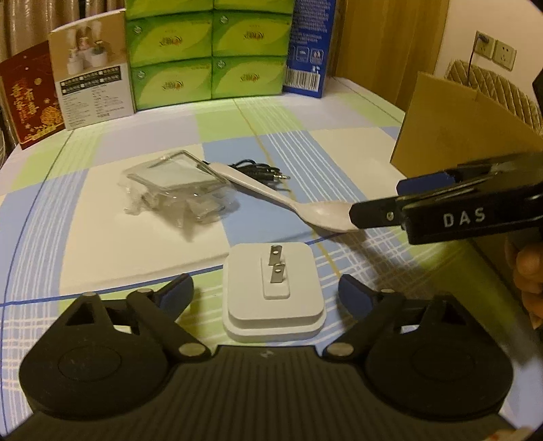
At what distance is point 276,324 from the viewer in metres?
0.133

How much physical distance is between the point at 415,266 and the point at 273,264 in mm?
133

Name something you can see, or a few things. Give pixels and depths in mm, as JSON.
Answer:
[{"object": "square white plug adapter", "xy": [275, 299], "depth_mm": 136}, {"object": "desk", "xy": [102, 244], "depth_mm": 179}]

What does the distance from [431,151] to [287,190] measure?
0.565ft

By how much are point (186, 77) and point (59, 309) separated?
36.8cm

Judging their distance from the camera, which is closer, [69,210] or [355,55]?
[69,210]

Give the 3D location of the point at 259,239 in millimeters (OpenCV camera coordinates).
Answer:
(-6, 19, 199)

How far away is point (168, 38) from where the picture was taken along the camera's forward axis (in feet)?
0.958

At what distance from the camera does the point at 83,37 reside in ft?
0.739

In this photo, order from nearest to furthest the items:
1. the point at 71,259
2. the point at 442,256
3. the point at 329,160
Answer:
the point at 71,259, the point at 442,256, the point at 329,160

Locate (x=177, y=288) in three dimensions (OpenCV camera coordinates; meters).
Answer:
(-0.045, 0.037, 0.118)

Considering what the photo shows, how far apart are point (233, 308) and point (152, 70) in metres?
0.374

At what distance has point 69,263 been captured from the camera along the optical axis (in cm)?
16.0

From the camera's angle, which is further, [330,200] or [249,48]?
[249,48]

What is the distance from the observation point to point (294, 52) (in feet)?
1.303

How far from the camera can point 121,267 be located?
0.167 meters

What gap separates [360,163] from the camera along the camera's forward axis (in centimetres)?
29.1

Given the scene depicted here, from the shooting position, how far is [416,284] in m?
0.176
